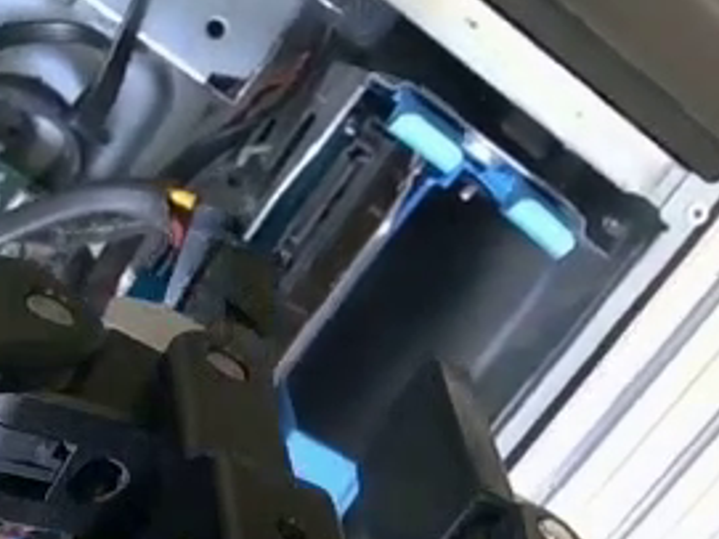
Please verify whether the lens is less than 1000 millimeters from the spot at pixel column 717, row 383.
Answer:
Yes.
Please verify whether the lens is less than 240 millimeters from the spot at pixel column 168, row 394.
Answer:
Yes.
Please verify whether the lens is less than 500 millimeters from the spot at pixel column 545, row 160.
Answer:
Yes.
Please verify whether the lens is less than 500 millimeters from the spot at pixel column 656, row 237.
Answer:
Yes.
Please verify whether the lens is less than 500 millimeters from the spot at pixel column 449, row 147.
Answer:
Yes.
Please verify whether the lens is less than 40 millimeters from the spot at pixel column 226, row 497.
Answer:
No.
